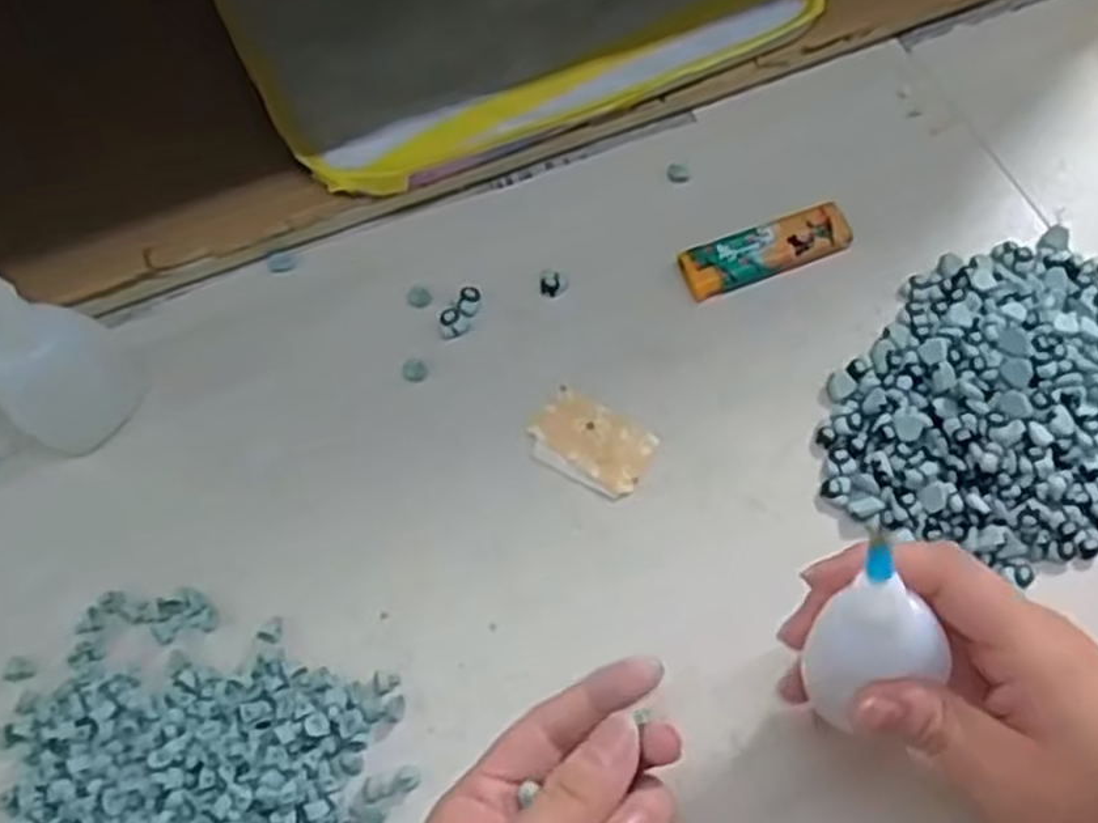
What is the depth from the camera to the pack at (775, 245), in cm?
45.0
